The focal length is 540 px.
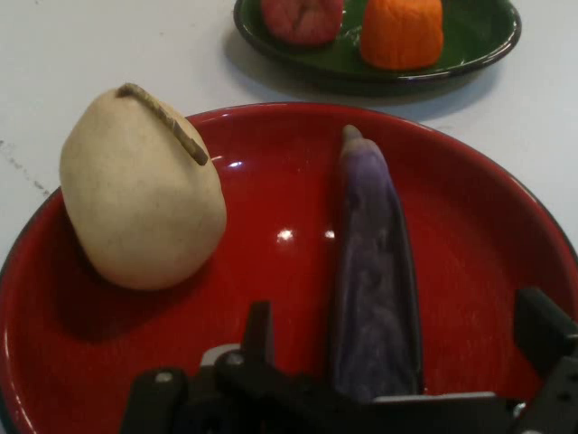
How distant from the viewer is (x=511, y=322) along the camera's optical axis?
0.802ft

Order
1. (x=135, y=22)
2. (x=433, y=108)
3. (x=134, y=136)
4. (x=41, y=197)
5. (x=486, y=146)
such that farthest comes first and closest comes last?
(x=135, y=22) → (x=433, y=108) → (x=486, y=146) → (x=41, y=197) → (x=134, y=136)

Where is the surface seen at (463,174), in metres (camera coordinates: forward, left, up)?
(0.287, -0.091, 0.022)

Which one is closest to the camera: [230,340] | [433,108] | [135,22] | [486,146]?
[230,340]

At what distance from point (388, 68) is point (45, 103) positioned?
9.79 inches

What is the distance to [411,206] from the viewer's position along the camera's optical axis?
11.81 inches

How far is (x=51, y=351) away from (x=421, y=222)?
7.38 inches

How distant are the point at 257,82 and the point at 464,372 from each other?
261 mm

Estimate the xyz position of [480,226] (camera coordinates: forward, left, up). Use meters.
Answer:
(0.276, -0.096, -0.005)

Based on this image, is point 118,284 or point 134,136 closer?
point 134,136

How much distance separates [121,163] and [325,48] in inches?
10.81

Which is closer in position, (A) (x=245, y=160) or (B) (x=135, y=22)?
(A) (x=245, y=160)

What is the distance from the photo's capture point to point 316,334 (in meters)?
0.24

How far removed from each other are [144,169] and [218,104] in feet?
0.60

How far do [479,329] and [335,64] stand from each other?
0.25 meters

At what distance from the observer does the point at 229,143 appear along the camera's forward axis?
0.32m

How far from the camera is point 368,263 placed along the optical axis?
0.23 m

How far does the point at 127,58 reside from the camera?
434 mm

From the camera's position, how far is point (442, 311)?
10.00 inches

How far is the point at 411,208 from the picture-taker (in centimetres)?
29.9

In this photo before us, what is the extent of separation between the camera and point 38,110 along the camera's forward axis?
14.94 inches

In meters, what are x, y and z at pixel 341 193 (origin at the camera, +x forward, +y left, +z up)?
(0.276, -0.026, 0.012)

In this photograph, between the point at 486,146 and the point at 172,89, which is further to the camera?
the point at 172,89
